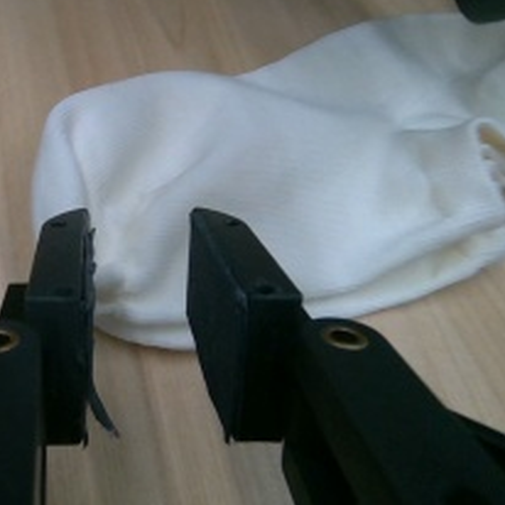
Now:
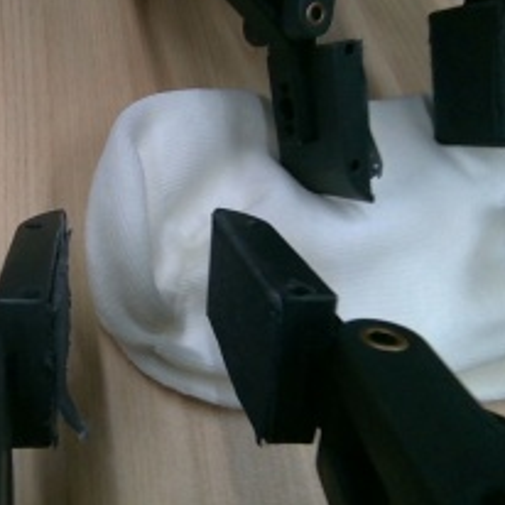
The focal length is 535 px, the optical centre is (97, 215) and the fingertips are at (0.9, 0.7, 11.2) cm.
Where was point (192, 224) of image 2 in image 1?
[131, 202]
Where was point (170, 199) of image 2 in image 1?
[106, 186]
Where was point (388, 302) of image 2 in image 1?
[311, 230]
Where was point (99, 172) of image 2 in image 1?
[38, 167]
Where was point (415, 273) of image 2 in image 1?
[332, 200]
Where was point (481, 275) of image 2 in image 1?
[388, 194]
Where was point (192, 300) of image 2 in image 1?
[141, 270]
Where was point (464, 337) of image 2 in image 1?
[378, 249]
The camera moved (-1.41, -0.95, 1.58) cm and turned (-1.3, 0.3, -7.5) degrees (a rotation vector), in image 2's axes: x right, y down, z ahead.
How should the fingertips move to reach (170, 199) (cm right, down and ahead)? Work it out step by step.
Match in image 1: (106, 186)
Lens distortion: small
Without the rotation = (106, 186) rotated by (1.3, -0.3, 7.5) degrees = (108, 175)
Disparity in x = 108 - 170 = -62 px
Pixels from centre = 108 - 97 = 11 px
Depth = (focal length · move right - pixels from centre · move ahead) / disparity = (535 · (-1.41) - 11 · 1.58) / (-62) = (-754.35 - 17.38) / (-62) = -771.73 / (-62) = 12.4 cm
Right of the camera = (x - centre x) · depth / focal length = (170 - 97) · 12.4 / 535 = 1.7 cm
Down from the camera = (y - centre y) · depth / focal length = (199 - 215) · 12.4 / 535 = -0.4 cm
Offset = (right, down, depth) - fingertips = (1.7, -0.4, 12.4) - (0.9, 0.7, 11.2) = (0.8, -1.1, 1.2) cm
Would closing now pinch that exact spot? maybe
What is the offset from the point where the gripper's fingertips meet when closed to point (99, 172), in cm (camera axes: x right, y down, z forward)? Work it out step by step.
Match in image 1: (38, 167)
Lens distortion: small
Without the rotation = (38, 167) rotated by (1.3, -0.3, 7.5) degrees = (43, 147)
Disparity in x = 43 - 99 = -56 px
Pixels from centre = 43 - 97 = -54 px
Depth = (focal length · move right - pixels from centre · move ahead) / disparity = (535 · (-1.41) - (-54) · 1.58) / (-56) = (-754.35 - (-85.32)) / (-56) = -669.03 / (-56) = 11.9 cm
Right of the camera = (x - centre x) · depth / focal length = (99 - 97) · 11.9 / 535 = 0.0 cm
Down from the camera = (y - centre y) · depth / focal length = (172 - 215) · 11.9 / 535 = -1.0 cm
Offset = (right, down, depth) - fingertips = (0.0, -1.0, 11.9) - (0.9, 0.7, 11.2) = (-0.9, -1.7, 0.7) cm
Would closing now pinch that exact spot? maybe
